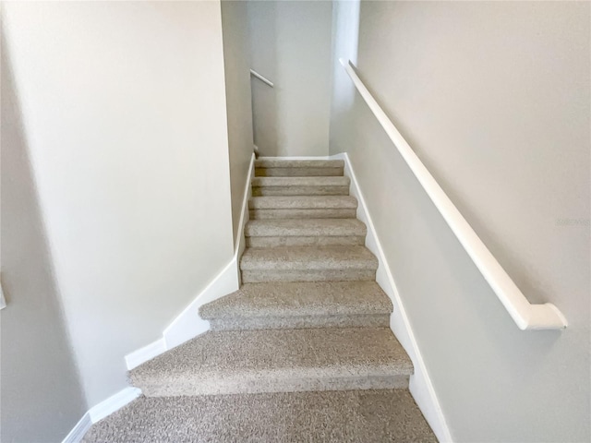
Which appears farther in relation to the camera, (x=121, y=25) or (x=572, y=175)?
(x=121, y=25)

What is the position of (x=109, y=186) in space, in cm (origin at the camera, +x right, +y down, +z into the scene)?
(-70, -13, 109)

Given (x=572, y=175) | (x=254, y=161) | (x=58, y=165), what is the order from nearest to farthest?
(x=572, y=175), (x=58, y=165), (x=254, y=161)

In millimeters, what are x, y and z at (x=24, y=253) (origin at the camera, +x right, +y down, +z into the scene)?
(-866, 102, 934)

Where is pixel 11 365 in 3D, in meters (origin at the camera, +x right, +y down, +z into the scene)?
(-0.86, 0.43, 0.88)

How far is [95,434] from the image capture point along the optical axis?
1142 millimetres

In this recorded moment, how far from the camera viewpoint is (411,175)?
49.8 inches

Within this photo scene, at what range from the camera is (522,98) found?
27.5 inches

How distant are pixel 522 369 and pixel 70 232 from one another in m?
1.45

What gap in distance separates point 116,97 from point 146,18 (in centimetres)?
32

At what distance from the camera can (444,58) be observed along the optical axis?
102cm

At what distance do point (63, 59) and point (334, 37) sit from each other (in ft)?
8.58

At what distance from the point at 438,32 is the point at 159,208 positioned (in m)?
1.27

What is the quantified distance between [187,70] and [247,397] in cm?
141

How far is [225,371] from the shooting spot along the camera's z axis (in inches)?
49.2

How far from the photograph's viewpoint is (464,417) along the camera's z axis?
3.13ft

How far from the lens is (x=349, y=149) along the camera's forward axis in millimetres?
2379

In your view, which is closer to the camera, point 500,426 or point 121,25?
point 500,426

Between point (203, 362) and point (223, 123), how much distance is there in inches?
42.5

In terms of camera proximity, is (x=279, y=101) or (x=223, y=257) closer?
(x=223, y=257)

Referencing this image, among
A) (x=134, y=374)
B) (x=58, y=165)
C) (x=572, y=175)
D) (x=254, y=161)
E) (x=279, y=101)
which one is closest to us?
(x=572, y=175)

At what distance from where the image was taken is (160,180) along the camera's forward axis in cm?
122

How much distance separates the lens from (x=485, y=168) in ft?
2.72
